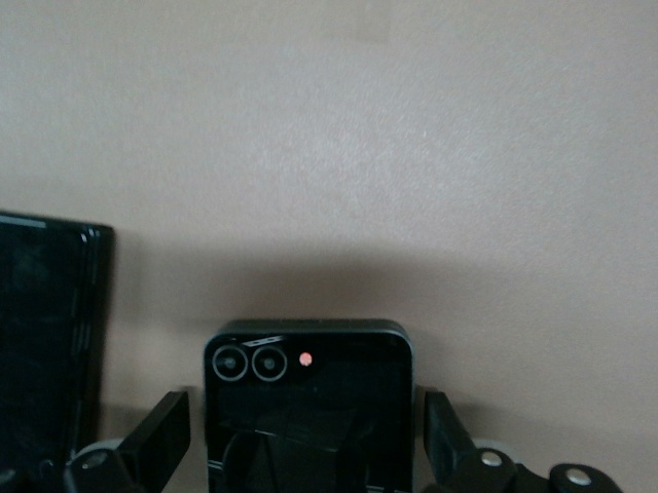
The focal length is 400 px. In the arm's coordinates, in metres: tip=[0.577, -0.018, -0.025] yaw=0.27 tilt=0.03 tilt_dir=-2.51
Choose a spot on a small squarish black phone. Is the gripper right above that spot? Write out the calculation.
Small squarish black phone: at (308, 406)
Going straight down, the gripper lands at: (307, 401)
Gap right in the image ≈ 0.004 m
Gap up in the image ≈ 0.014 m
Image right, in the arm's axes = (cos(yaw), sin(yaw)) = (cos(0.27), sin(0.27)) = (0.964, 0.267)
Image up, in the arm's axes = (-sin(yaw), cos(yaw)) = (-0.267, 0.964)
Move = gap right × image right + gap up × image up = 0.004 × (0.964, 0.267) + 0.014 × (-0.267, 0.964) = (0.000, 0.015) m
Target = tip + move = (0.577, -0.018) + (0.000, 0.015) = (0.577, -0.003) m
Length of the move = √(0.000² + 0.015²) = 0.015 m
Lined up (within 0.02 m)? 0.015 < 0.02, so yes
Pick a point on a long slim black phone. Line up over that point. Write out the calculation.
Long slim black phone: at (45, 340)
Going straight down, the gripper lands at: (307, 401)
Gap right in the image ≈ -0.089 m
Gap up in the image ≈ 0.035 m
Image right, in the arm's axes = (cos(yaw), sin(yaw)) = (cos(0.27), sin(0.27)) = (0.964, 0.267)
Image up, in the arm's axes = (-sin(yaw), cos(yaw)) = (-0.267, 0.964)
Move = gap right × image right + gap up × image up = -0.089 × (0.964, 0.267) + 0.035 × (-0.267, 0.964) = (-0.095, 0.010) m
Target = tip + move = (0.577, -0.018) + (-0.095, 0.010) = (0.482, -0.008) m
Length of the move = √((-0.095)² + 0.010²) = 0.096 m
Lined up already (within 0.02 m)? 0.096 ≥ 0.02, so no
